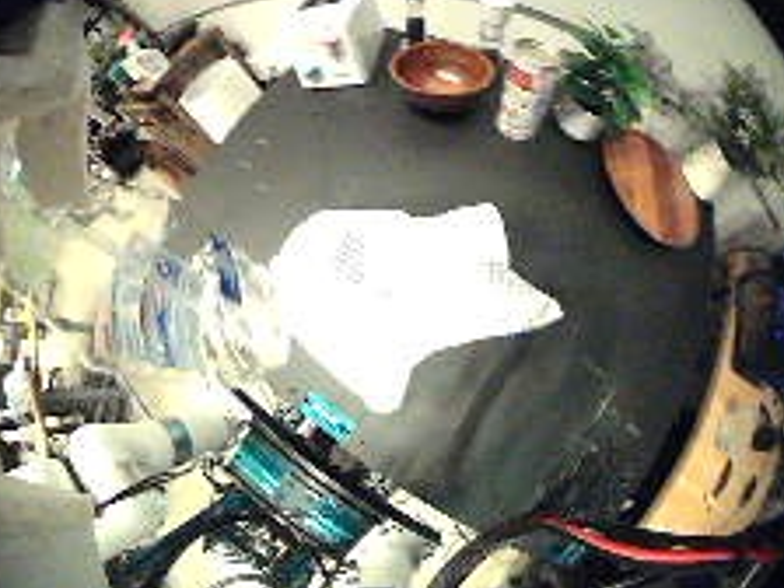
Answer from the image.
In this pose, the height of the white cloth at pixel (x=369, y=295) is 7.4 centimetres.
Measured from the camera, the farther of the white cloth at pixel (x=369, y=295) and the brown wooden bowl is the brown wooden bowl.
